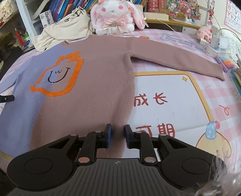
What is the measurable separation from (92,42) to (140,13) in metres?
0.23

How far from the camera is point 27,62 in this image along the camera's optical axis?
0.36 meters

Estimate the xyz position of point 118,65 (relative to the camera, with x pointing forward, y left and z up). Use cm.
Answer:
(24.4, -0.6, 7.8)

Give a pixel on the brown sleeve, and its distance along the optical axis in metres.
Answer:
(173,60), 0.253 metres

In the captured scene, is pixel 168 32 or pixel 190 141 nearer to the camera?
pixel 190 141

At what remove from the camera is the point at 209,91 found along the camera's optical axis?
19.0 centimetres

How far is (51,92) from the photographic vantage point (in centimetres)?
22.1

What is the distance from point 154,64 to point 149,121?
0.491 feet

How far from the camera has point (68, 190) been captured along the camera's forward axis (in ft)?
0.11

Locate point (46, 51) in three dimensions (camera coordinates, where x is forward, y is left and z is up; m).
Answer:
(0.363, 0.283, 0.198)

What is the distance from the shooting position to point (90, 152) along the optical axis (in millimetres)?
63

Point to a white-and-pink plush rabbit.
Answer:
(114, 16)

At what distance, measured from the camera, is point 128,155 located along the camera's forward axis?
0.424ft

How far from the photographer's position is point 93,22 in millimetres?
360

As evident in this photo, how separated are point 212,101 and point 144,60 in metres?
0.19

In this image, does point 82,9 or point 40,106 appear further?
point 82,9

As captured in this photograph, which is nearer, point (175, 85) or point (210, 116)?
point (210, 116)

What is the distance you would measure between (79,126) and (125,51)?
0.723ft

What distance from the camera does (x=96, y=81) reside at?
0.738 feet
